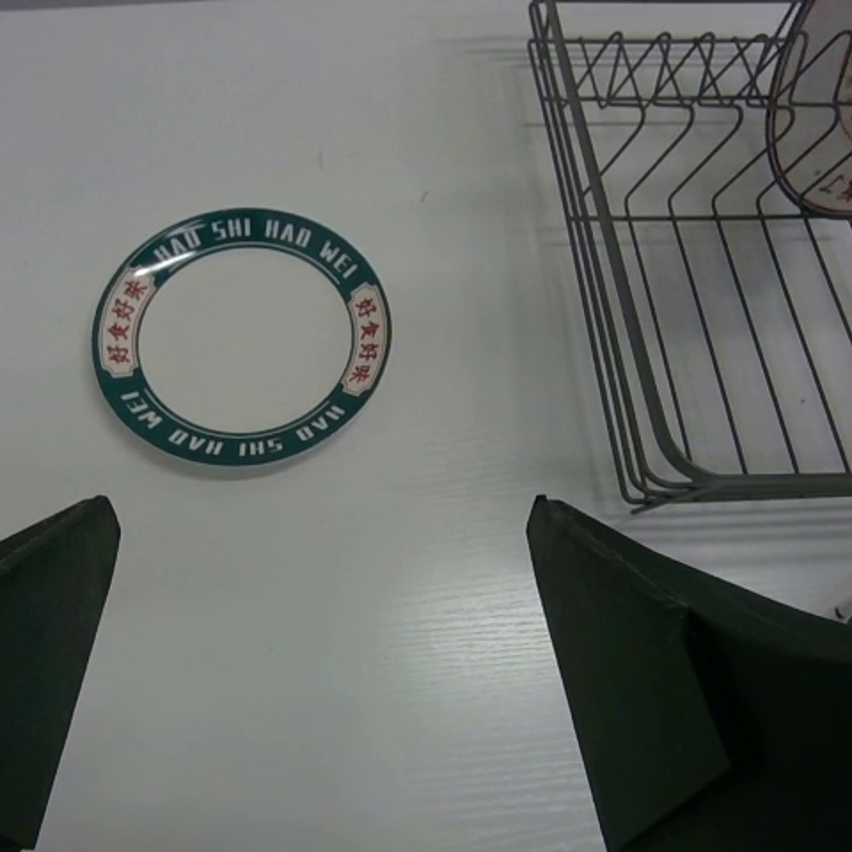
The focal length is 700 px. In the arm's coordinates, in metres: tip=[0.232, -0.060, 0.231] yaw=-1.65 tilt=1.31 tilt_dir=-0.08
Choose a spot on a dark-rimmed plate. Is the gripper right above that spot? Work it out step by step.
Dark-rimmed plate: at (240, 341)
Spot straight below the gripper: (324, 653)
Offset right in the picture ≈ -0.054 m
Offset up in the picture ≈ 0.184 m
Picture right, in the arm's axes = (cos(yaw), sin(yaw)) = (cos(-1.65), sin(-1.65)) = (-0.079, -0.997)
Picture up, in the arm's axes = (-sin(yaw), cos(yaw)) = (0.997, -0.079)
Move = offset right * picture right + offset up * picture up = -0.054 * (-0.079, -0.997) + 0.184 * (0.997, -0.079) = (0.188, 0.039) m
Goal = tip + move = (0.232, -0.060) + (0.188, 0.039) = (0.420, -0.021) m
Length of the move = sqrt(0.188^2 + 0.039^2) = 0.192 m
Lined up (within 0.02 m)? 0.192 >= 0.02, so no
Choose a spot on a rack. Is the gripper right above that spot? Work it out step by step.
Rack: at (735, 267)
Spot straight below the gripper: (324, 653)
Offset right in the picture ≈ 0.273 m
Offset up in the picture ≈ 0.244 m
Picture right, in the arm's axes = (cos(yaw), sin(yaw)) = (cos(-1.65), sin(-1.65)) = (-0.079, -0.997)
Picture up, in the arm's axes = (-sin(yaw), cos(yaw)) = (0.997, -0.079)
Move = offset right * picture right + offset up * picture up = 0.273 * (-0.079, -0.997) + 0.244 * (0.997, -0.079) = (0.222, -0.291) m
Goal = tip + move = (0.232, -0.060) + (0.222, -0.291) = (0.454, -0.351) m
Length of the move = sqrt(0.222^2 + (-0.291)^2) = 0.366 m
Lined up (within 0.02 m)? 0.366 >= 0.02, so no
